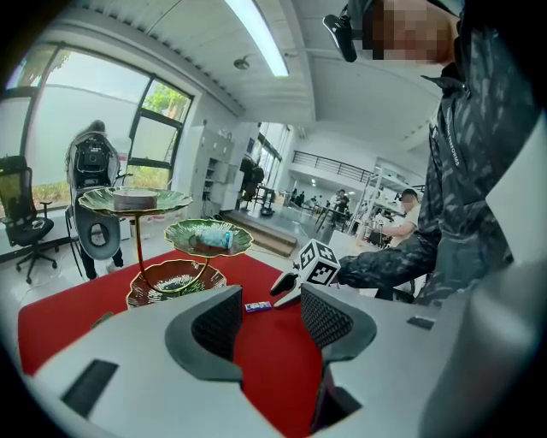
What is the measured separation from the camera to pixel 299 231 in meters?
3.140

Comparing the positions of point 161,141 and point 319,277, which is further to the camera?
point 161,141

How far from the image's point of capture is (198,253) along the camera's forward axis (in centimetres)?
21.3

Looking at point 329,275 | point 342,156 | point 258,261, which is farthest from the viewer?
point 342,156

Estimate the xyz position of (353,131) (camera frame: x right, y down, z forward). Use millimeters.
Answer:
(1686, -1861, 2094)

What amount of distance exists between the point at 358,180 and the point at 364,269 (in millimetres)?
6066

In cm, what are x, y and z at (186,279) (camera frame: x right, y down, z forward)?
(-23.1, 15.8, 29.7)

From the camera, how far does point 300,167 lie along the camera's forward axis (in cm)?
538.3

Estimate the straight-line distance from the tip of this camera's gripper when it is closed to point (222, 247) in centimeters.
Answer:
20.4

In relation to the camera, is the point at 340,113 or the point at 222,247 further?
the point at 340,113

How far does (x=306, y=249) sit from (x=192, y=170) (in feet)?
7.902

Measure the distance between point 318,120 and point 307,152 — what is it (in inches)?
123.17

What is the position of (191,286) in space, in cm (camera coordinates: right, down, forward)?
(-21.0, 17.0, 28.4)

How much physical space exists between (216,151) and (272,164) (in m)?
3.278

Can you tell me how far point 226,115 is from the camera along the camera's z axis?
2.476 metres

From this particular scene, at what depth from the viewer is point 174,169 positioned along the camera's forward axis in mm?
2179

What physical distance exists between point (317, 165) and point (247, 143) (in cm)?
316.1

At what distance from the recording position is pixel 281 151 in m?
5.215

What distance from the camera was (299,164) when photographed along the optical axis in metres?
5.372

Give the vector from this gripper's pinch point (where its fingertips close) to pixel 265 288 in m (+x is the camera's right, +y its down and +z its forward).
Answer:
(-0.030, 0.179, 0.305)

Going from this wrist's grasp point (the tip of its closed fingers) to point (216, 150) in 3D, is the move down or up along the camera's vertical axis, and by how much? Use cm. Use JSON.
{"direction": "up", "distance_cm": 143.1}

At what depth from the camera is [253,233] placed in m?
2.700

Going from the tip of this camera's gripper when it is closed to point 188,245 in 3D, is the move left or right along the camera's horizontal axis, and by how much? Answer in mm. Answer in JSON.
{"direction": "left", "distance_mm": 179}

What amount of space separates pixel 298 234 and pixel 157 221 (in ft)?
9.334

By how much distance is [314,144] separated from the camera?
5.024m

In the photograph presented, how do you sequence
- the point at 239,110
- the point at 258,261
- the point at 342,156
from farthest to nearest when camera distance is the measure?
the point at 342,156, the point at 239,110, the point at 258,261

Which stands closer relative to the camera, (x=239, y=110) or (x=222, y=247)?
(x=222, y=247)
